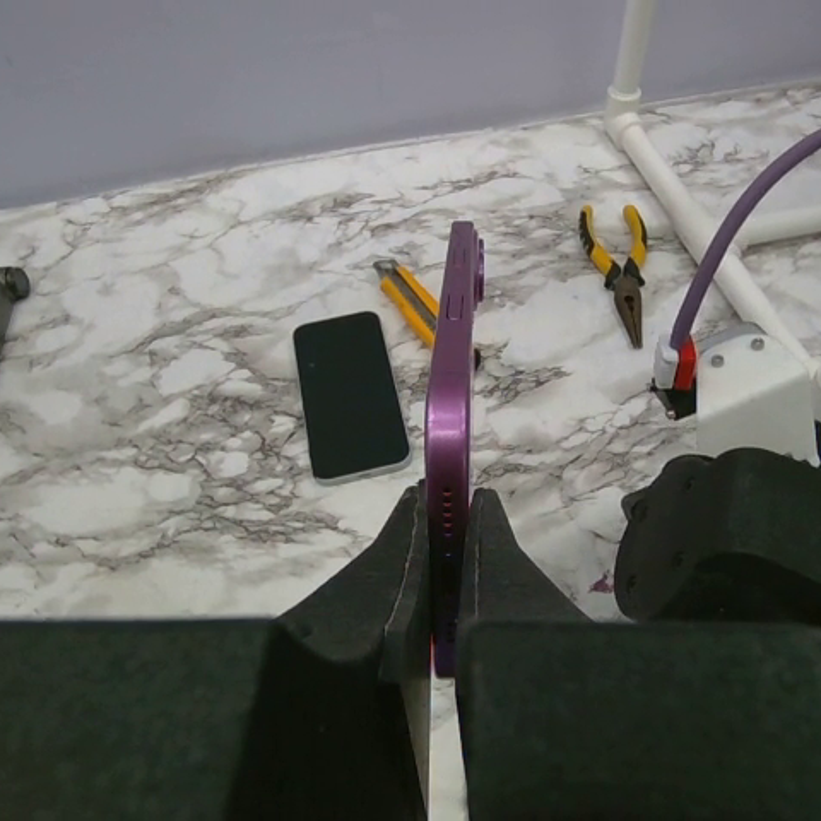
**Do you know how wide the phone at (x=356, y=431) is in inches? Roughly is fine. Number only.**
3

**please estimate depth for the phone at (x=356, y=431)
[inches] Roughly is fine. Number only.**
19

